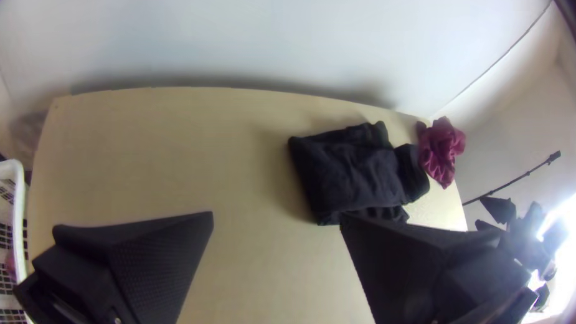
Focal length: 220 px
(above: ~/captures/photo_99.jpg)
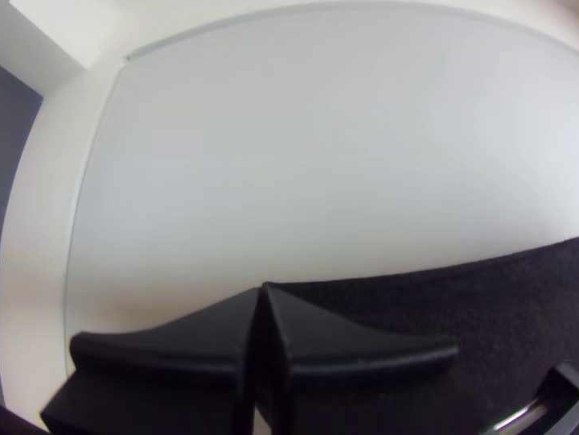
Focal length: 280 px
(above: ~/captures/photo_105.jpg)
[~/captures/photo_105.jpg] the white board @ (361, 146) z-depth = 398mm
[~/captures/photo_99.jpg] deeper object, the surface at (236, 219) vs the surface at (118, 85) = the surface at (118, 85)
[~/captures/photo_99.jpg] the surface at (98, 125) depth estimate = 265mm
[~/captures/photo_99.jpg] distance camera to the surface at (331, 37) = 466mm
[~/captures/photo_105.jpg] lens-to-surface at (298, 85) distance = 452mm
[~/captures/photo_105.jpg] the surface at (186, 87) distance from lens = 518mm
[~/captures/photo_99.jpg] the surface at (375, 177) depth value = 397mm
